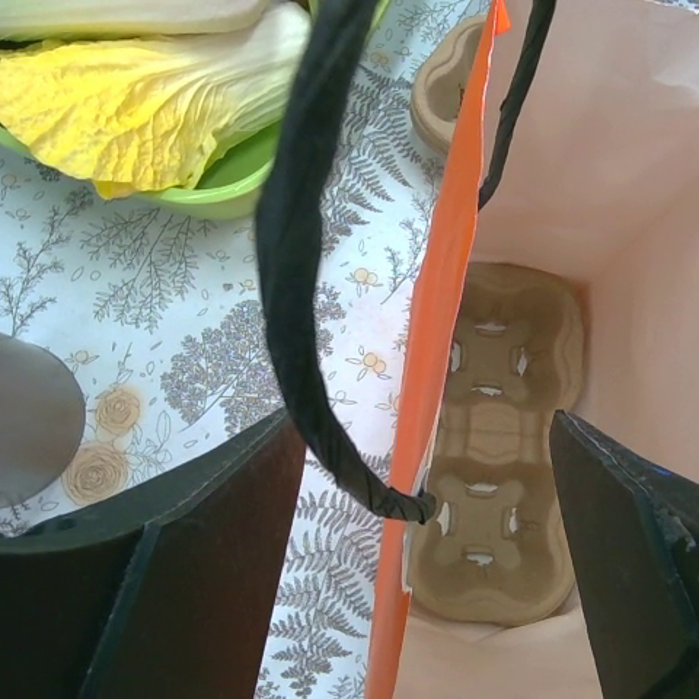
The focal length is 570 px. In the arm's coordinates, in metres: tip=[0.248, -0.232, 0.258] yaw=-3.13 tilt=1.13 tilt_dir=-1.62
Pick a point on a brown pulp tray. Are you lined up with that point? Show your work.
Brown pulp tray: pixel (491, 564)
Spot straight below the gripper: (380, 470)
Offset right in the picture: about 0.069 m
Offset up in the picture: about -0.057 m
Picture right, in the arm's axes = (cos(yaw), sin(yaw)) = (cos(-3.13), sin(-3.13)) = (-1.000, -0.012)
Picture up, in the arm's axes = (-sin(yaw), cos(yaw)) = (0.012, -1.000)
Move = offset right * picture right + offset up * picture up = 0.069 * (-1.000, -0.012) + (-0.057) * (0.012, -1.000) = (-0.070, 0.056) m
Target = tip + move = (0.248, -0.232) + (-0.070, 0.056) = (0.178, -0.176) m
Length of the move = sqrt((-0.070)^2 + 0.056^2) = 0.090 m
Lined up (within 0.02 m)? 0.090 >= 0.02, so no
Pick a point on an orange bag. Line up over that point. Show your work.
Orange bag: pixel (692, 178)
Spot straight below the gripper: (380, 470)
Offset right in the picture: about 0.108 m
Offset up in the picture: about 0.104 m
Picture right, in the arm's axes = (cos(yaw), sin(yaw)) = (cos(-3.13), sin(-3.13)) = (-1.000, -0.012)
Picture up, in the arm's axes = (-sin(yaw), cos(yaw)) = (0.012, -1.000)
Move = offset right * picture right + offset up * picture up = 0.108 * (-1.000, -0.012) + 0.104 * (0.012, -1.000) = (-0.107, -0.105) m
Target = tip + move = (0.248, -0.232) + (-0.107, -0.105) = (0.141, -0.337) m
Length of the move = sqrt((-0.107)^2 + (-0.105)^2) = 0.150 m
Lined up already (within 0.02 m)? 0.150 >= 0.02, so no
